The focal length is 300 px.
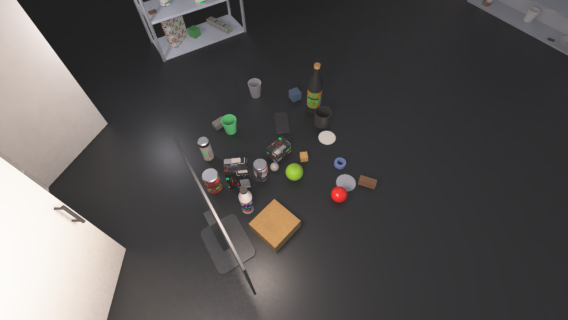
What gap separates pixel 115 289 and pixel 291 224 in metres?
0.73

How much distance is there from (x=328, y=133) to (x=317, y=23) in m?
1.02

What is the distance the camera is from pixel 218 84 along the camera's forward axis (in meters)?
1.82

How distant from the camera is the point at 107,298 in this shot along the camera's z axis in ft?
3.68

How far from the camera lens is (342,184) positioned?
4.668 feet

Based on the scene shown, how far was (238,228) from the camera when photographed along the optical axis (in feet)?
4.27

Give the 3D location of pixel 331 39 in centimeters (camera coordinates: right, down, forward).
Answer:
(32.7, -82.0, 206.6)

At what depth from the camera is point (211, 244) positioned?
1.26 metres

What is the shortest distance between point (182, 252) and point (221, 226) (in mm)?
505

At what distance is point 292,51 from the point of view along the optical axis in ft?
6.55

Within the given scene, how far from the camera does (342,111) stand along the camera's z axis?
169.1 centimetres

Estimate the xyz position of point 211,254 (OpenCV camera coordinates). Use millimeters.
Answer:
(-297, 387, 1237)

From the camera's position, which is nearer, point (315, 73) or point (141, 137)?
point (315, 73)

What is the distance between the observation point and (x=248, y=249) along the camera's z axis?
1247mm

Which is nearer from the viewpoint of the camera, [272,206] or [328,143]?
[272,206]

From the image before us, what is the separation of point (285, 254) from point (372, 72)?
1243mm

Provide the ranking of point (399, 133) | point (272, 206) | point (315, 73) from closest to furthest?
point (272, 206) → point (315, 73) → point (399, 133)

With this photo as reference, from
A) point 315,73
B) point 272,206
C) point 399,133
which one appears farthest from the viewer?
point 399,133

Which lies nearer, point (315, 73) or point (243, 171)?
point (243, 171)

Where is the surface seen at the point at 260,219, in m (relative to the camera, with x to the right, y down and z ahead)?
(-0.099, 0.247, 1.263)

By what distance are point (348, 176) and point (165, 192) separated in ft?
2.85

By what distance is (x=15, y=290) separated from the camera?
742 mm

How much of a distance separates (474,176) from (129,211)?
1.61 metres
